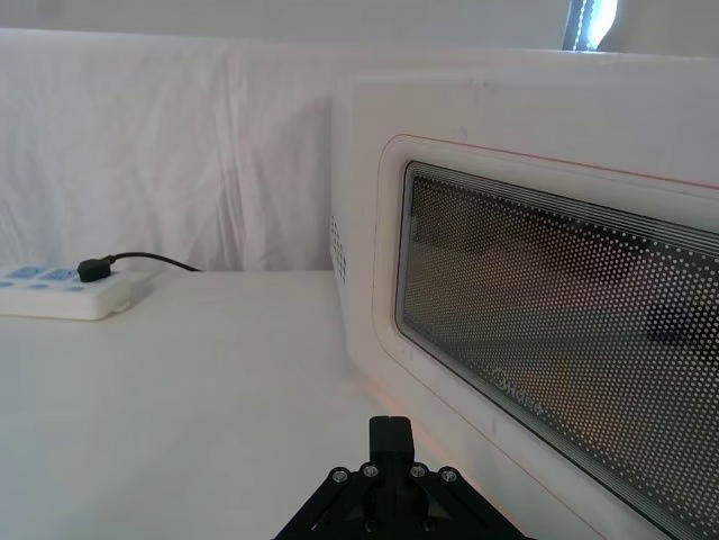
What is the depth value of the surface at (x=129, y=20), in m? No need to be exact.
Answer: The distance between the lens and the surface at (x=129, y=20) is 0.72 meters.
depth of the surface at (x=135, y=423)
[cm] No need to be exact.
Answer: The z-distance from the camera to the surface at (x=135, y=423) is 33 centimeters.
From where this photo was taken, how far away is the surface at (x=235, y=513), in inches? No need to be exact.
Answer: Along the camera's viewing axis, the surface at (x=235, y=513) is 10 inches out.
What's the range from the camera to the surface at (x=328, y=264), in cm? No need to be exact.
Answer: Seen from the camera, the surface at (x=328, y=264) lies at a depth of 70 centimeters.
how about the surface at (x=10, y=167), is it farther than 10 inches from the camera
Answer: Yes
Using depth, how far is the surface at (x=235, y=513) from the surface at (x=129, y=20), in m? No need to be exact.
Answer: Measured point to point, the surface at (x=235, y=513) and the surface at (x=129, y=20) are 0.78 meters apart.
